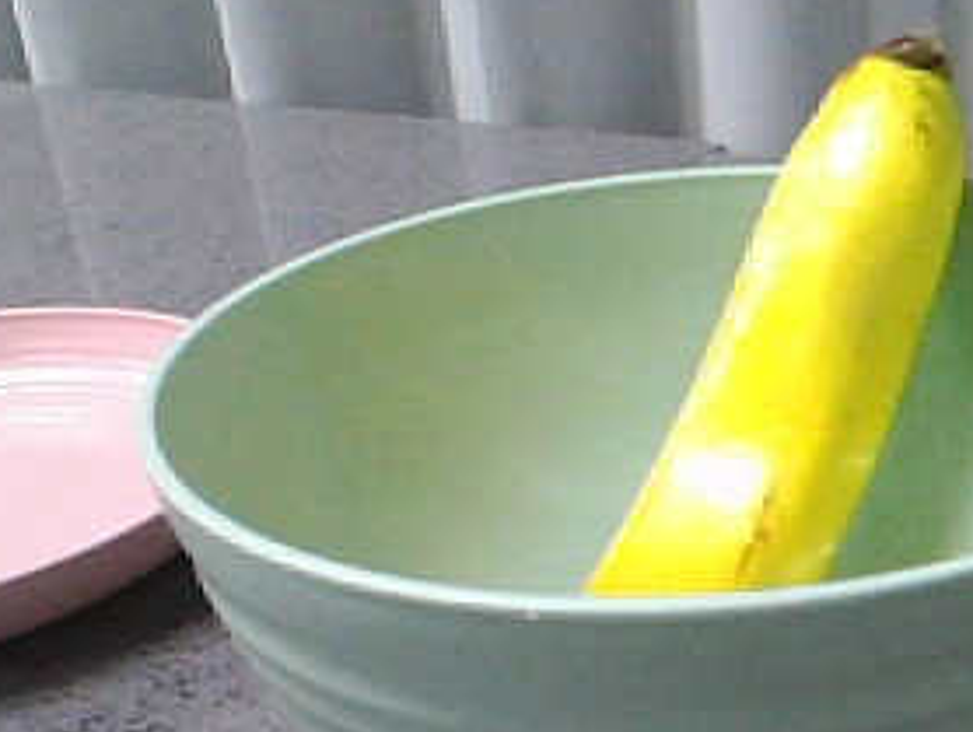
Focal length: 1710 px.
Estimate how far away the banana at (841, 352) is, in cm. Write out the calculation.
Actual span ≈ 4.0 cm
Endpoints: (730, 301), (908, 383)
Apparent span = sqrt((908 - 730)^2 + (383 - 301)^2) = 196 px
Distance = focal length * actual span / apparent span = 1710 * 4.0 / 196 = 34.9 cm
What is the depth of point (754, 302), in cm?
34.6
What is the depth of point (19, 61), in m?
0.94
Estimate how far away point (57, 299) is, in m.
0.64
